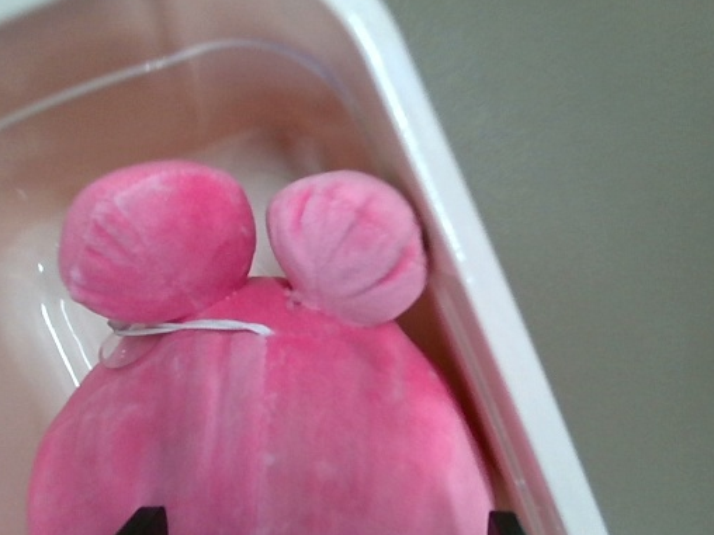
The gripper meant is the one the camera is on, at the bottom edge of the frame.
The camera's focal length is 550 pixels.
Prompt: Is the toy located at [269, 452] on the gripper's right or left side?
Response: left

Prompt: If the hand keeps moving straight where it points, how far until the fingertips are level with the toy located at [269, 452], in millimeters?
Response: about 12 millimeters

